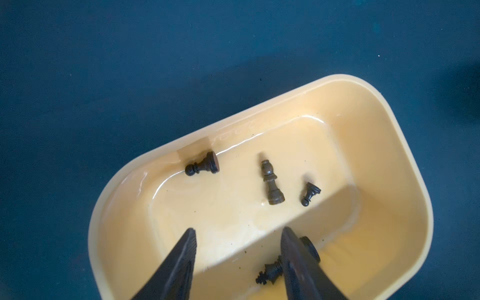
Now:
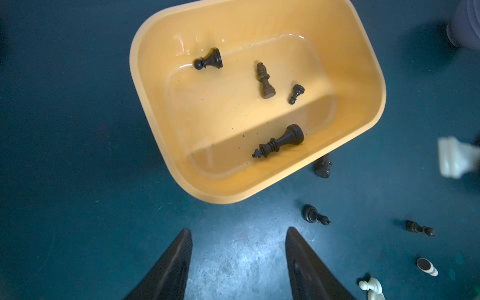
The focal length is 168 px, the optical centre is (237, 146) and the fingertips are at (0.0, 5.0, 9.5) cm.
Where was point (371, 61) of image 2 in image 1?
[411, 174]
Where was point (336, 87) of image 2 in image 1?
[360, 178]
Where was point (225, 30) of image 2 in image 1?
[222, 132]
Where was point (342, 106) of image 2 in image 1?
[369, 206]
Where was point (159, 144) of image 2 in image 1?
out of view
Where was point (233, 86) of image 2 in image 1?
[232, 189]
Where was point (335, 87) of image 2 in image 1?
[358, 179]
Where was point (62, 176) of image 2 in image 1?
out of view
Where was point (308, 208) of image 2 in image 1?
out of view
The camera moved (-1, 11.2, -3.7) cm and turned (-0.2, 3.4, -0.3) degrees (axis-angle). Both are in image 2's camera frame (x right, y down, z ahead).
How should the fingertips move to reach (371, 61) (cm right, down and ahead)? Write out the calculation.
In image 1: (411, 174)
Lens distortion: small
Without the rotation = (411, 174) rotated by (0.2, -3.4, 0.3) degrees = (391, 173)
Shift in y = 173 - 61 = 112 px
Pixels from centre = 173 - 146 = 27 px
Depth = (focal length × move down - pixels from centre × move ahead) / shift = (168 × 11.2 - 27 × (-3.7)) / 112 = (1881.6 - (-99.9)) / 112 = 1981.5 / 112 = 17.7 cm
Right of the camera ≈ 14.1 cm
Down from the camera ≈ -8.4 cm
From the fingertips = (right, down, depth) - fingertips = (14.1, -8.4, 17.7) - (0.0, 5.0, 9.5) = (14.1, -13.4, 8.2) cm
Is that point where the fingertips would close? no
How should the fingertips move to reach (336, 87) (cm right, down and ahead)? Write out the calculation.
In image 1: (360, 178)
Lens distortion: small
Without the rotation = (360, 178) rotated by (0.2, -3.4, 0.3) degrees = (345, 177)
Shift in y = 177 - 87 = 90 px
Pixels from centre = 177 - 146 = 31 px
Depth = (focal length × move down - pixels from centre × move ahead) / shift = (168 × 11.2 - 31 × (-3.7)) / 90 = (1881.6 - (-114.7)) / 90 = 1996.3 / 90 = 22.2 cm
Right of the camera ≈ 13.0 cm
Down from the camera ≈ -7.3 cm
From the fingertips = (right, down, depth) - fingertips = (13.0, -7.3, 22.2) - (0.0, 5.0, 9.5) = (13.0, -12.3, 12.7) cm
Is that point where the fingertips would close? no
